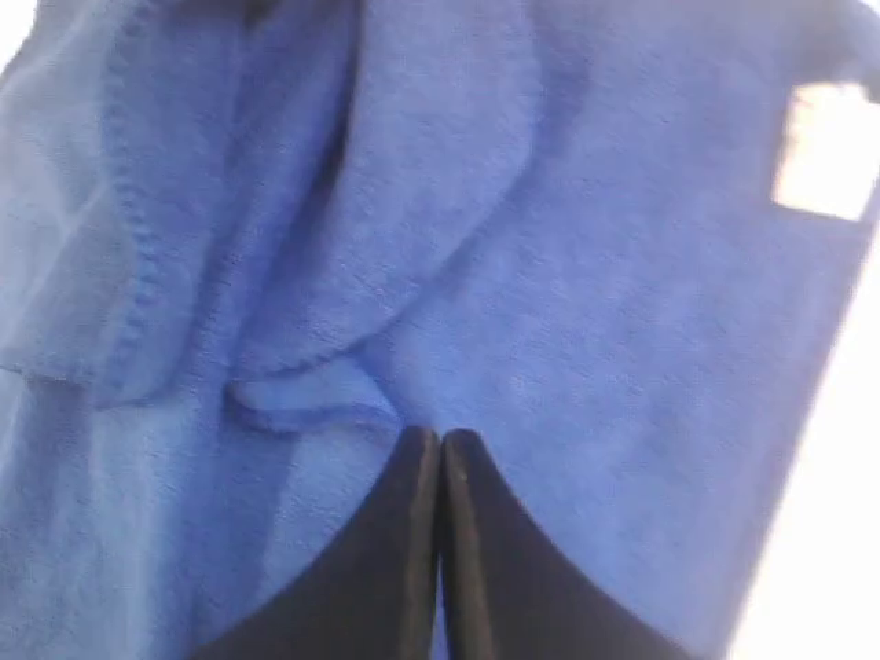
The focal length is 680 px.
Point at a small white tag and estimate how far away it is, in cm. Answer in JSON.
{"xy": [825, 153], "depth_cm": 14.9}
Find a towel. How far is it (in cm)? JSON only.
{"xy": [619, 358], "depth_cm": 16.2}
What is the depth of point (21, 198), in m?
0.239
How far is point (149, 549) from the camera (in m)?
0.182
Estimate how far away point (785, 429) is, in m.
0.149
